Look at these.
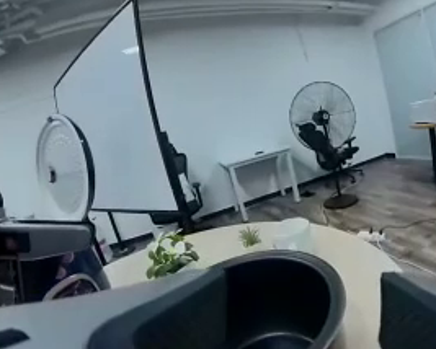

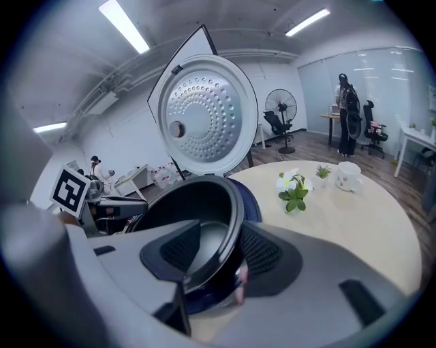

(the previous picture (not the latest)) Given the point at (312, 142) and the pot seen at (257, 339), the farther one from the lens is the point at (312, 142).
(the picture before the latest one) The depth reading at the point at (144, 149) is 1.0 metres.
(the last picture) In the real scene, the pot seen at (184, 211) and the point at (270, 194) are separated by 0.4 metres, point to point.
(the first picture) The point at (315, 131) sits 3.1 metres from the camera.
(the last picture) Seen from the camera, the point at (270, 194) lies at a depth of 0.4 metres.
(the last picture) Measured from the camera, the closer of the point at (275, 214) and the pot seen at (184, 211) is the pot seen at (184, 211).
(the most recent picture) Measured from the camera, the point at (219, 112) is 0.2 metres away.
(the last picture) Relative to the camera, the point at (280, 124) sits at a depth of 2.5 metres.
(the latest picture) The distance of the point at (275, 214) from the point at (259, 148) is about 2.9 metres.
